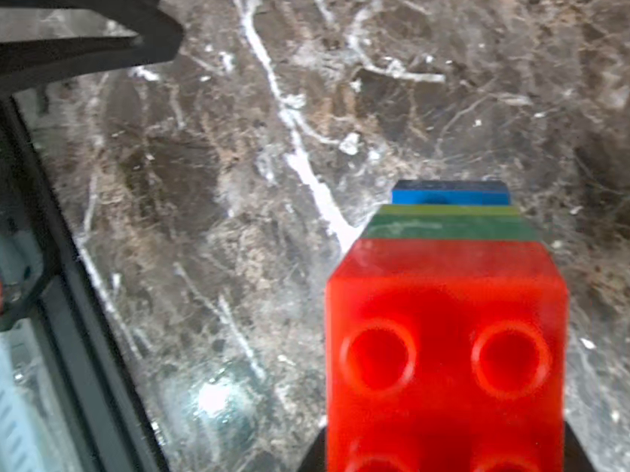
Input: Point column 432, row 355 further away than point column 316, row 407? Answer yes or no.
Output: no
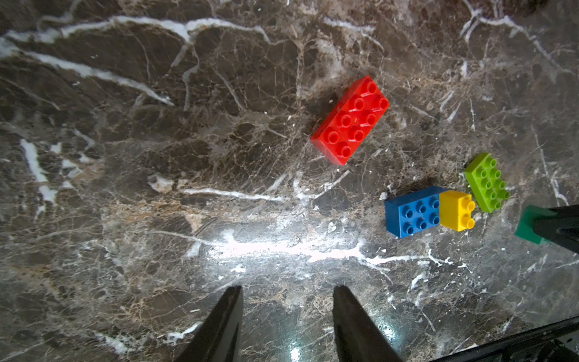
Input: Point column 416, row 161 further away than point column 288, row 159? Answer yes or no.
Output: yes
